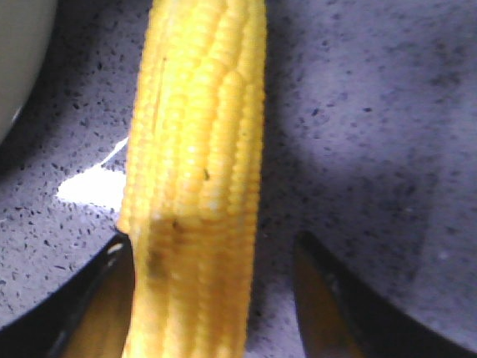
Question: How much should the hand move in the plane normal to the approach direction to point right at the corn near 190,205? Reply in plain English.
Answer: Lining up the fingers on the corn near 190,205 means moving them 0.7 centimeters left and 1.2 centimeters up.

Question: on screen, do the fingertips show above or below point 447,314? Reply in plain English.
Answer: In the picture, the fingertips are above point 447,314.

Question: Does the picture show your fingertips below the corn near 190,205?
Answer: Yes.

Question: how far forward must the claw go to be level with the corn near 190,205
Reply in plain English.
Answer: The along-axis distance from the fingertips to the corn near 190,205 works out to 1.1 centimeters.

